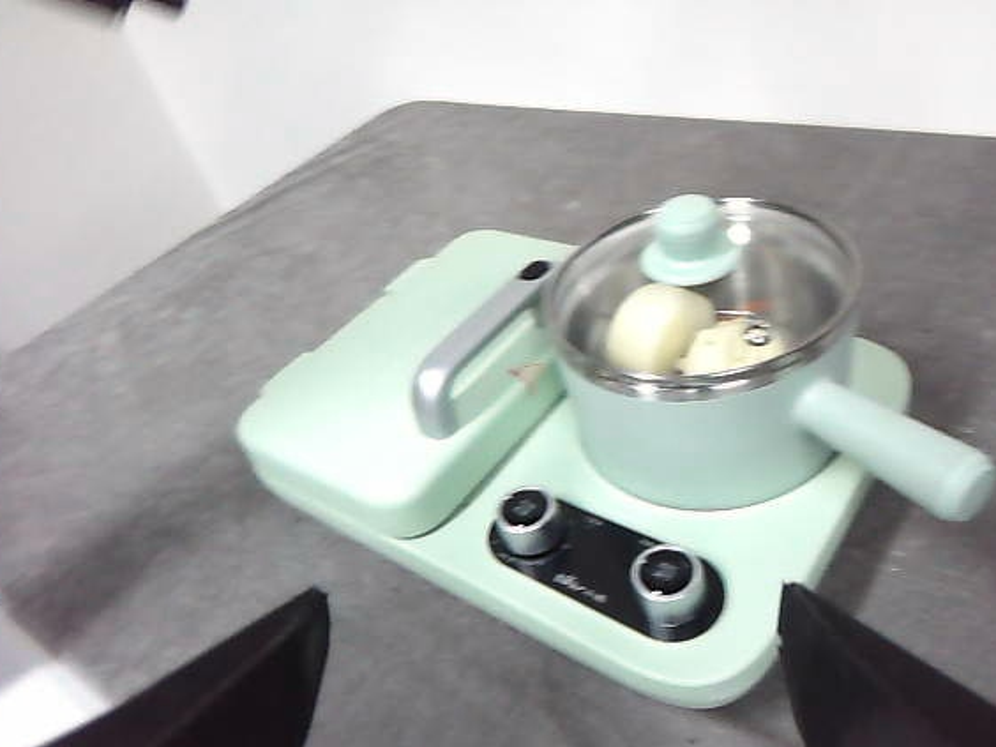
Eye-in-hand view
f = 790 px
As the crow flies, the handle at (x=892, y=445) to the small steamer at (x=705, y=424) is 8.0cm.
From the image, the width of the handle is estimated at 2.9cm.
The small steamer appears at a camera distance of 37.0cm.
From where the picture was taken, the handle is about 34.2cm away.
